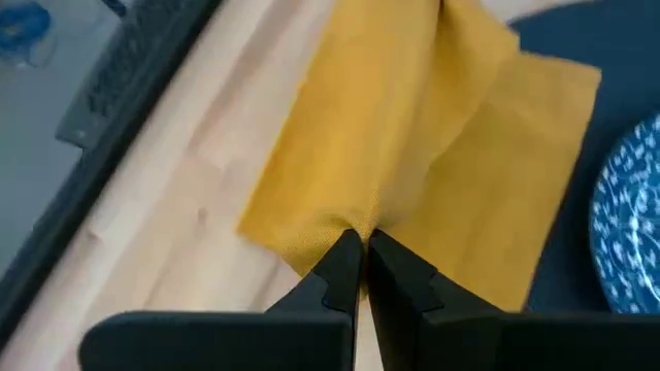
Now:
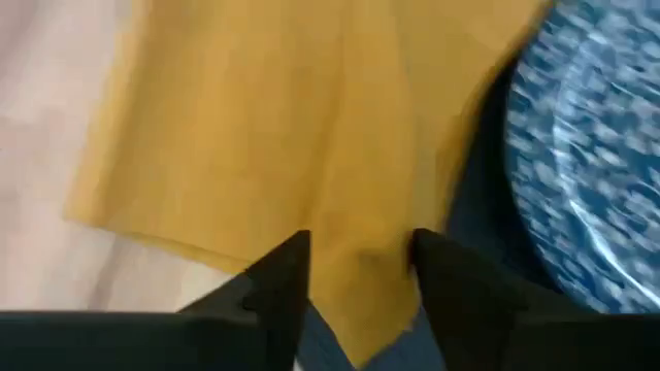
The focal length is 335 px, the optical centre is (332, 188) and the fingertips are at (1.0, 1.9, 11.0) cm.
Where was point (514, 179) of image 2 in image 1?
[593, 243]
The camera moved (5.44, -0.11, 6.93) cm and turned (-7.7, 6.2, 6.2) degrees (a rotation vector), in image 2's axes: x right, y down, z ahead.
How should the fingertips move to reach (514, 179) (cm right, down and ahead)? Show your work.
Same point in image 1: (593, 243)
Lens distortion: small, but the shift is too small to rely on once the turn is undone
Depth ≈ 15.9 cm
Right of the camera = (x - centre x) · depth / focal length = (514 - 332) · 15.9 / 335 = 8.6 cm
Down from the camera = (y - centre y) · depth / focal length = (179 - 188) · 15.9 / 335 = -0.4 cm
Offset = (right, down, depth) - fingertips = (8.6, -0.4, 15.9) - (1.0, 1.9, 11.0) = (7.6, -2.3, 4.9) cm
Is that point where the fingertips would close? no
